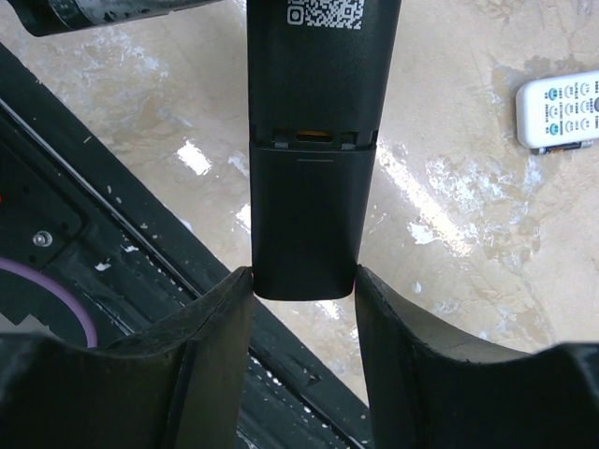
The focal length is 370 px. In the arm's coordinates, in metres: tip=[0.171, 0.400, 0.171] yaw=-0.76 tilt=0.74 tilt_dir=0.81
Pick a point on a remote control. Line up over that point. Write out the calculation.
Remote control: at (556, 108)
Where the gripper would land: (303, 274)
Gap right in the picture ≈ 0.183 m
Gap up in the picture ≈ 0.090 m
Picture right, in the arm's axes = (cos(yaw), sin(yaw)) = (cos(-0.76), sin(-0.76)) = (0.725, -0.689)
Picture up, in the arm's axes = (-sin(yaw), cos(yaw)) = (0.689, 0.725)
Move = gap right × picture right + gap up × picture up = 0.183 × (0.725, -0.689) + 0.090 × (0.689, 0.725) = (0.195, -0.061) m
Goal = tip + move = (0.171, 0.400) + (0.195, -0.061) = (0.366, 0.339) m
Distance to move = √(0.195² + (-0.061)²) = 0.204 m
Already lined up (within 0.02 m)? 0.204 ≥ 0.02, so no
